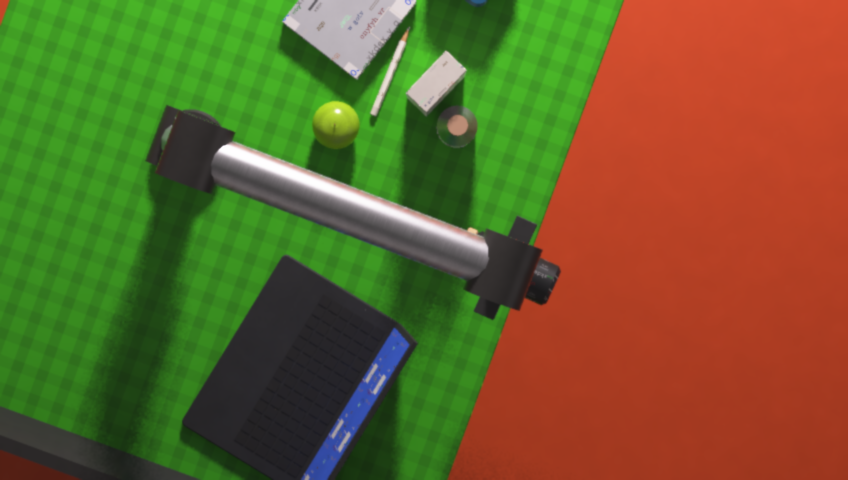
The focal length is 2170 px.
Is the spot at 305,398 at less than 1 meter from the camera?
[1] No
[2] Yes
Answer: 1
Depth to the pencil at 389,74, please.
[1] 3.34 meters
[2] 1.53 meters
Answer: 1
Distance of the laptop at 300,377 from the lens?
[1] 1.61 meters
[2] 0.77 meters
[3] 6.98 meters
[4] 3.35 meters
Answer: 4
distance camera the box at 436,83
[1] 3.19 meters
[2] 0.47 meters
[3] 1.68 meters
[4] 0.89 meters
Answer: 1
